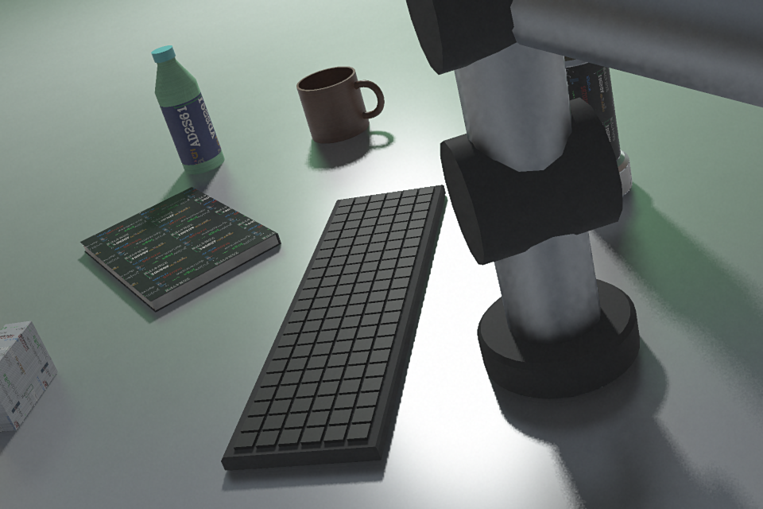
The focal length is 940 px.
The depth of the keyboard located at (342, 338) is 84.2 cm.
The distance between the lens and point (641, 365) is 73.6 cm.
By my estimate, the book located at (178, 246) is 109.9 cm from the camera.
The range from the camera to point (482, 352) is 76.0 cm.
